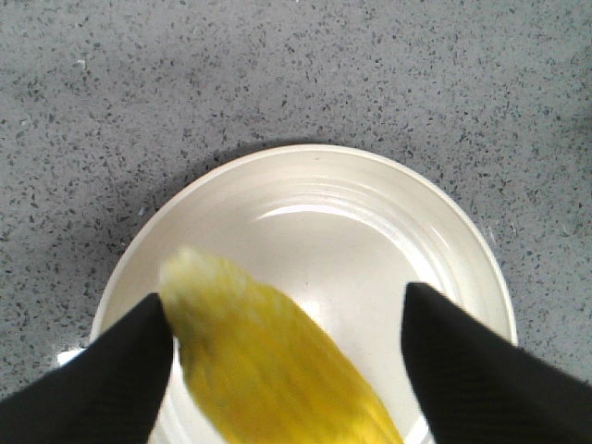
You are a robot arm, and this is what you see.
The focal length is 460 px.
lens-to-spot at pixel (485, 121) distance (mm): 263
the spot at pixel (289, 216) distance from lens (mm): 224
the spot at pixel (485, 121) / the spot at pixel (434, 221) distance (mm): 77
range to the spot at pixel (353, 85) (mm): 246
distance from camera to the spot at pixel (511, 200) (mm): 264
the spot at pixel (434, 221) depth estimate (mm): 228
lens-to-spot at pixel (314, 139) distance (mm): 239
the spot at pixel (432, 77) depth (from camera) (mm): 258
